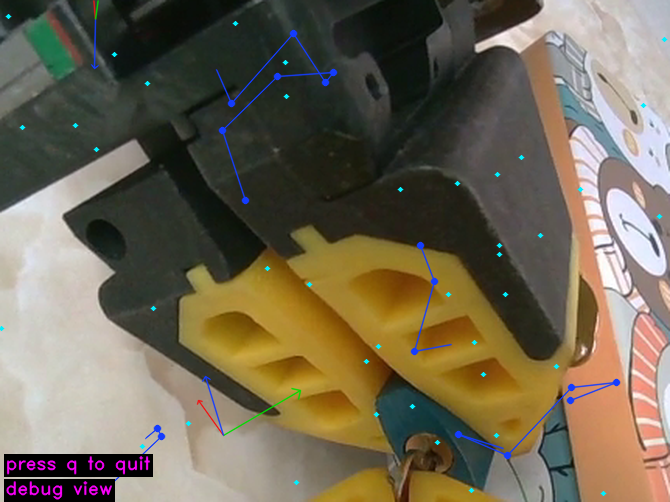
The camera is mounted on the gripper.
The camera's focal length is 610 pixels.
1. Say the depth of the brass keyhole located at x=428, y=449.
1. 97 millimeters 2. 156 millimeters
1
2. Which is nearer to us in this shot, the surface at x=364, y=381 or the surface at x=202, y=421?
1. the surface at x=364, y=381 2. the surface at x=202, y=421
1
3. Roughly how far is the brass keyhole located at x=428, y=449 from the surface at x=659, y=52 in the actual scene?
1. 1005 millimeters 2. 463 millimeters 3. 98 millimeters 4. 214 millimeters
2
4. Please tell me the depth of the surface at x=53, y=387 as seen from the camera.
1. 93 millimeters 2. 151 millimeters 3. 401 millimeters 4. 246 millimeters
2
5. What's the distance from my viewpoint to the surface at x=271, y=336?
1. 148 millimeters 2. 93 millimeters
2
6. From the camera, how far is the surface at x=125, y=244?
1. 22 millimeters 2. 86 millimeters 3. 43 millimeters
2
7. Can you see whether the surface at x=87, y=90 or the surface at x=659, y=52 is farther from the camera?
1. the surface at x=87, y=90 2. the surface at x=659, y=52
2
